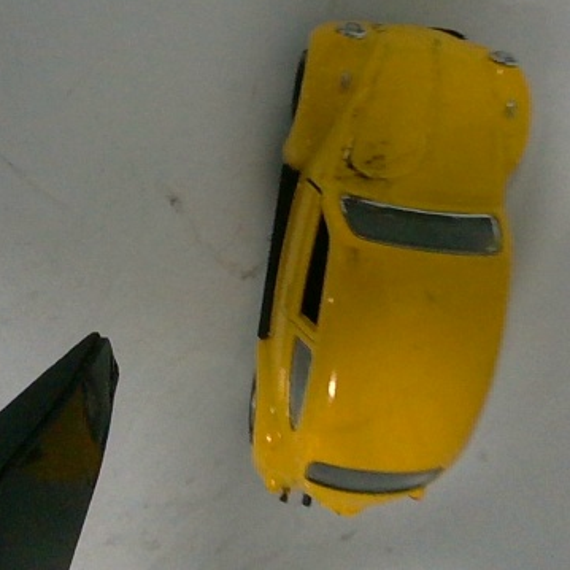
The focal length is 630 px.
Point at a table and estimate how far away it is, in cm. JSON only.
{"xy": [23, 46], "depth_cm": 12.9}
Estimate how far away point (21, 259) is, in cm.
13.4
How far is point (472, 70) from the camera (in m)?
0.115
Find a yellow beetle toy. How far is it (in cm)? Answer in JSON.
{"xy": [394, 269], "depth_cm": 10.2}
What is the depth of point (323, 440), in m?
0.107
